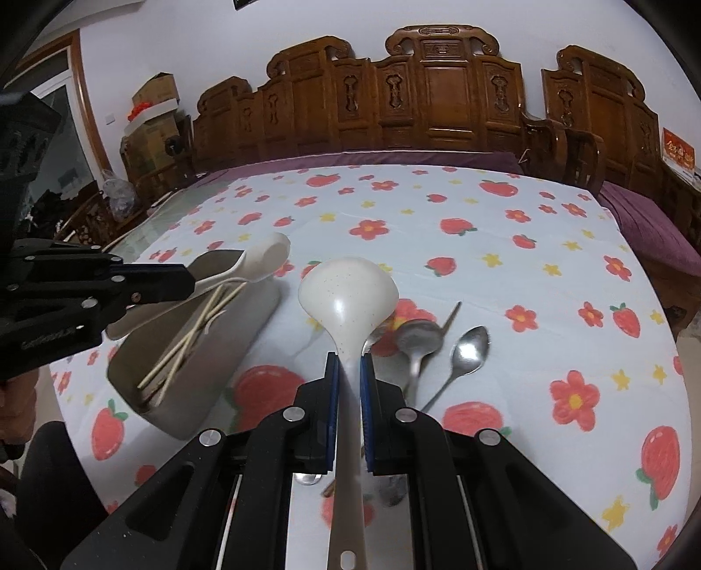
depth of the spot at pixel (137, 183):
129.3 centimeters
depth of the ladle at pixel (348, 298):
13.5 centimeters
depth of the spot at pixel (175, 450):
17.9 centimeters
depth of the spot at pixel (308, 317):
27.6 centimeters
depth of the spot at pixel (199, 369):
19.6 centimeters
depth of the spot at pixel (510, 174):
48.4 centimeters
